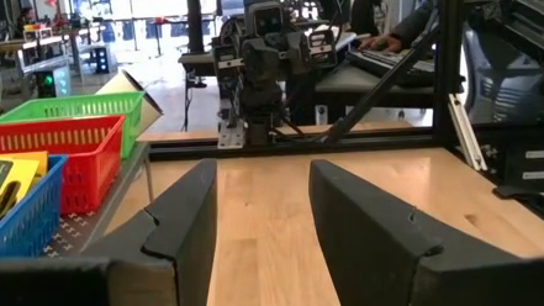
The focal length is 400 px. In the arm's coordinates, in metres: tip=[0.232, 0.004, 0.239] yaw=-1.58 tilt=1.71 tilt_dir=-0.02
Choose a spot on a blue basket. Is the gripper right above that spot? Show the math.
Blue basket: pixel (20, 236)
Going straight down, the gripper lands: below the picture
Gap right in the picture ≈ -0.146 m
Gap up in the picture ≈ 0.119 m
Picture right, in the arm's axes = (cos(yaw), sin(yaw)) = (cos(-1.58), sin(-1.58)) = (-0.009, -1.000)
Picture up, in the arm's axes = (-sin(yaw), cos(yaw)) = (1.000, -0.009)
Move = gap right × picture right + gap up × picture up = -0.146 × (-0.009, -1.000) + 0.119 × (1.000, -0.009) = (0.120, 0.145) m
Target = tip + move = (0.232, 0.004) + (0.120, 0.145) = (0.352, 0.149) m
Distance to move = √(0.120² + 0.145²) = 0.188 m
Lined up (within 0.02 m)? 0.188 ≥ 0.02, so no
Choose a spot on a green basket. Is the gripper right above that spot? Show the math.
Green basket: pixel (99, 105)
Going straight down, the gripper lands: below the picture
Gap right in the picture ≈ -0.183 m
Gap up in the picture ≈ 0.394 m
Picture right, in the arm's axes = (cos(yaw), sin(yaw)) = (cos(-1.58), sin(-1.58)) = (-0.009, -1.000)
Picture up, in the arm's axes = (-sin(yaw), cos(yaw)) = (1.000, -0.009)
Move = gap right × picture right + gap up × picture up = -0.183 × (-0.009, -1.000) + 0.394 × (1.000, -0.009) = (0.396, 0.179) m
Target = tip + move = (0.232, 0.004) + (0.396, 0.179) = (0.628, 0.183) m
Distance to move = √(0.396² + 0.179²) = 0.435 m
Lined up (within 0.02 m)? 0.435 ≥ 0.02, so no
